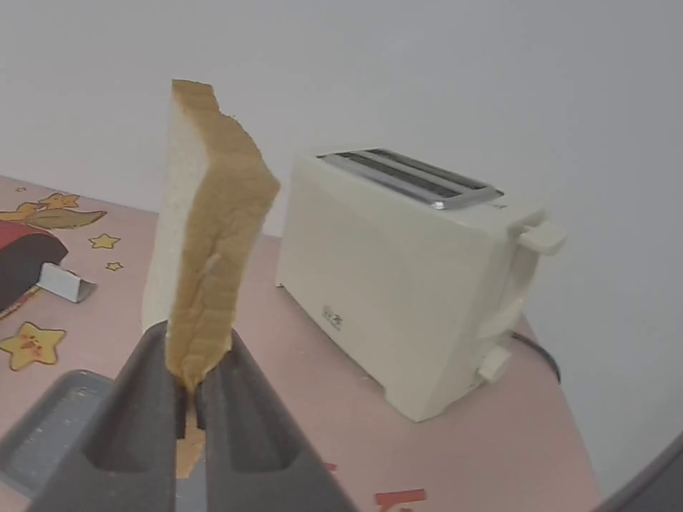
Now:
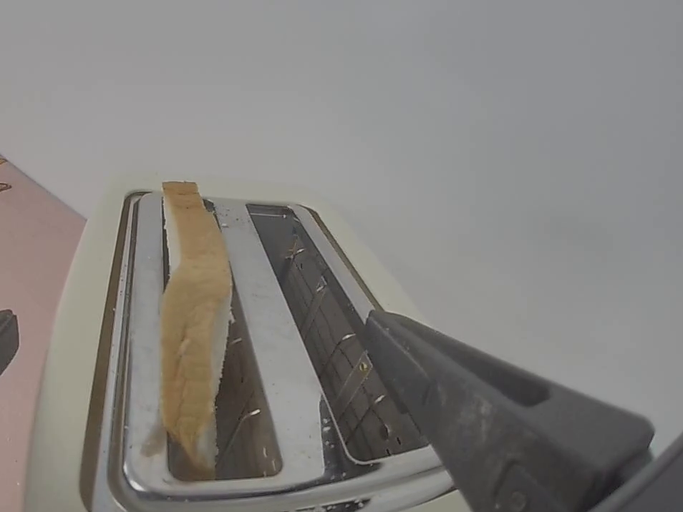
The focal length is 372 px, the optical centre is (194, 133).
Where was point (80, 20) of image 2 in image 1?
[168, 69]
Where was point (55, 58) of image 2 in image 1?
[142, 99]
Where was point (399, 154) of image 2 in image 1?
[404, 117]
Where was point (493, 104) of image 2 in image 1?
[443, 84]
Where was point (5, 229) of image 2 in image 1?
[136, 238]
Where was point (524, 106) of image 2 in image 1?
[457, 82]
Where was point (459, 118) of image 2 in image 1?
[429, 94]
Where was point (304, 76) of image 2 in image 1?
[349, 87]
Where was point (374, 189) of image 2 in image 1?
[394, 138]
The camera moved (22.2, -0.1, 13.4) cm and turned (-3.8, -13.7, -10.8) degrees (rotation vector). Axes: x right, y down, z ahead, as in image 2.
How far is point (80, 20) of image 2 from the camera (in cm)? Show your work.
Same point in image 1: (168, 69)
Lens distortion: small
With the camera's turn undone = (168, 69) rotated by (3.8, 13.7, 10.8) degrees = (273, 47)
Shift in x = 273 - 80 = 193 px
Pixels from centre = 273 - 194 = 79 px
Depth = (focal length * move right - pixels from centre * move ahead) / shift = (372 * 22.2 - 79 * 13.4) / 193 = (8258.4 - 1058.6) / 193 = 7199.8 / 193 = 37.3 cm
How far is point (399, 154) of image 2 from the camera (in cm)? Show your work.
Same point in image 1: (404, 117)
Lens distortion: too large to triangulate
Estimated depth ≈ 20.9 cm
